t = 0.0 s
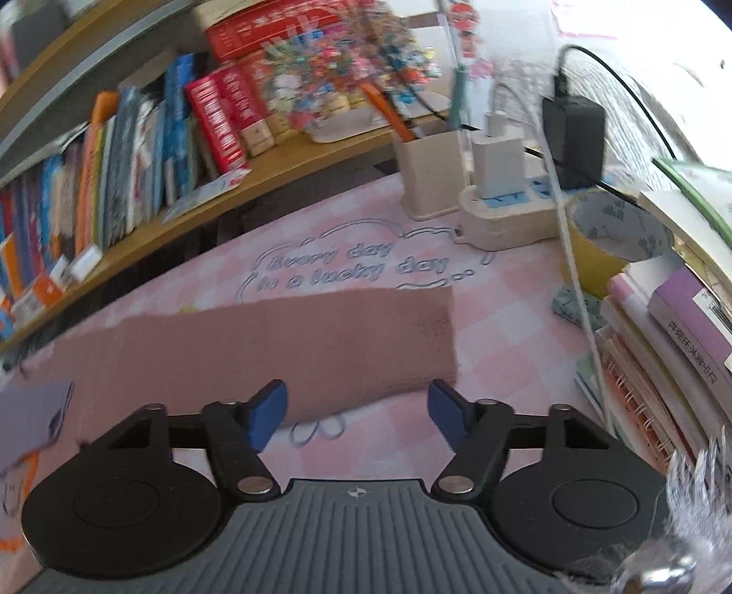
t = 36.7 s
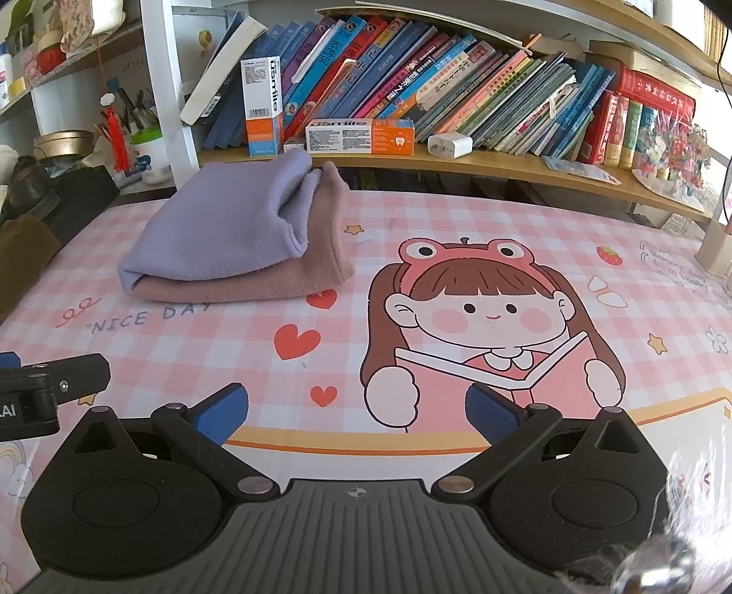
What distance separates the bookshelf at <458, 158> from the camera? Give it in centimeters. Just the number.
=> 42.0
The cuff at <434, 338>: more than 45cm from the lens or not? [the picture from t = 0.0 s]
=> No.
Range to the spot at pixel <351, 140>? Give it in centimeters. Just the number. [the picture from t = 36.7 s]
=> 41.8
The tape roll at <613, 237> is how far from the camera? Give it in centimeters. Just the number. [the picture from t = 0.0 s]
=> 20.3
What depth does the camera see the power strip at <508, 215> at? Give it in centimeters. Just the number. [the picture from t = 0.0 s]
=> 21.4
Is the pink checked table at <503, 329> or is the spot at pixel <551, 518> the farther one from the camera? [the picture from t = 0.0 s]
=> pink checked table at <503, 329>
